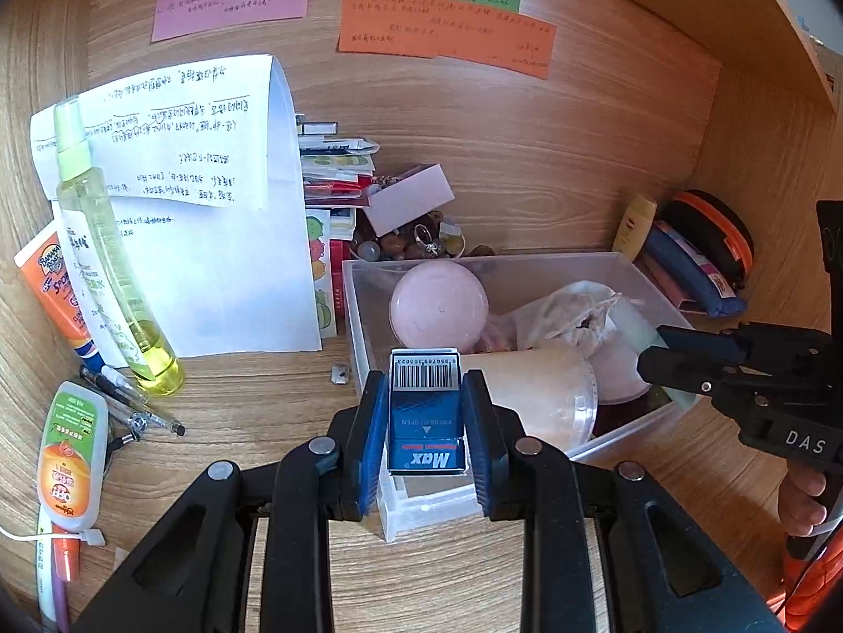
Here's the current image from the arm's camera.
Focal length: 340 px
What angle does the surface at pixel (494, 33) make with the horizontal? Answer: About 89 degrees
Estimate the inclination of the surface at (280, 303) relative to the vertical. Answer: About 1 degree
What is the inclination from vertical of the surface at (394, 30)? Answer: About 1 degree
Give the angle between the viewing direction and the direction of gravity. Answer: About 47 degrees
